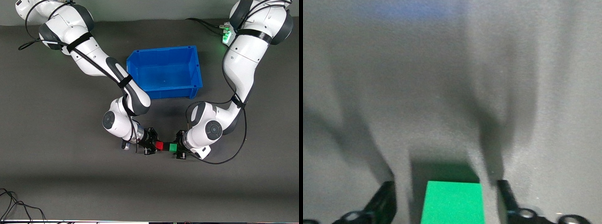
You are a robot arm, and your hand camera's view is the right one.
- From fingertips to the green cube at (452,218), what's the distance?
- 0.044 metres
